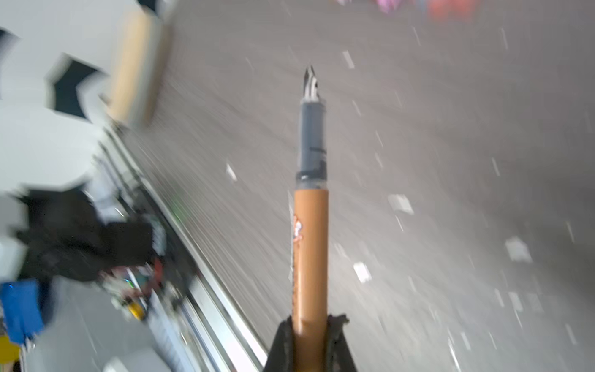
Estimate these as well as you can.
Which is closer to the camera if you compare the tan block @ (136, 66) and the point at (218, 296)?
the point at (218, 296)
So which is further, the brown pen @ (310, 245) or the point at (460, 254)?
the point at (460, 254)
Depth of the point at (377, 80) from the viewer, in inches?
about 9.4 in
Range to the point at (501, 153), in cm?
about 17.8 cm
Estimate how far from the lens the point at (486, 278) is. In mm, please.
about 177 mm
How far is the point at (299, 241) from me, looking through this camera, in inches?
about 3.5 in
